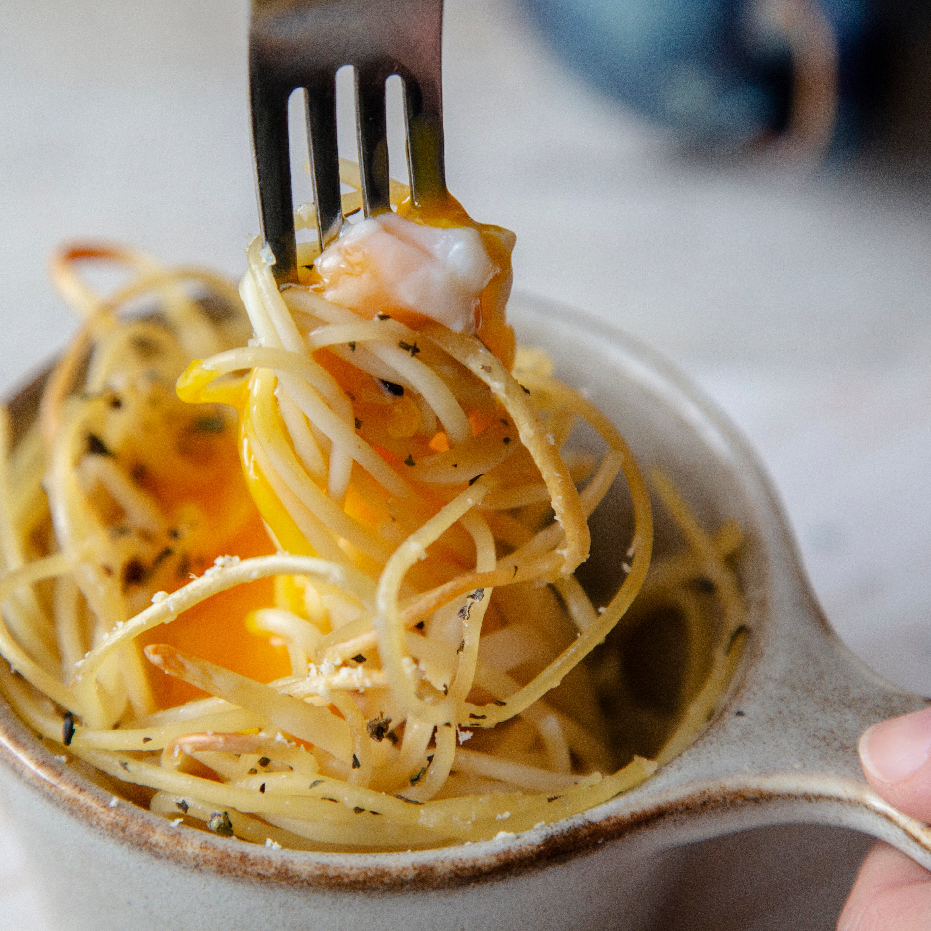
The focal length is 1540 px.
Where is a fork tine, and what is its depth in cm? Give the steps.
Pixel: (273, 171)
Endpoints: (261, 70), (284, 279)
Apparent size = √((284 - 261)² + (279 - 70)²) = 210 px
True size ≈ 2.4 cm
Depth = focal length · true size / apparent size = 1540 · 2.4 / 210 = 17.6 cm
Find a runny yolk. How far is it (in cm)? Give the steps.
Pixel: (228, 606)
Endpoints: (203, 695), (228, 430)
Apparent size = √((228 - 203)² + (695 - 430)²) = 266 px
True size ≈ 3.6 cm
Depth = focal length · true size / apparent size = 1540 · 3.6 / 266 = 20.8 cm
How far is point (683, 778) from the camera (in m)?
0.178
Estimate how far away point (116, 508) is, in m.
0.226
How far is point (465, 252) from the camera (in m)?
0.177
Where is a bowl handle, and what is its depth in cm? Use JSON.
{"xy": [810, 752], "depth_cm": 18.0}
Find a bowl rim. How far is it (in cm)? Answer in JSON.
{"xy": [233, 850], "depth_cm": 17.1}
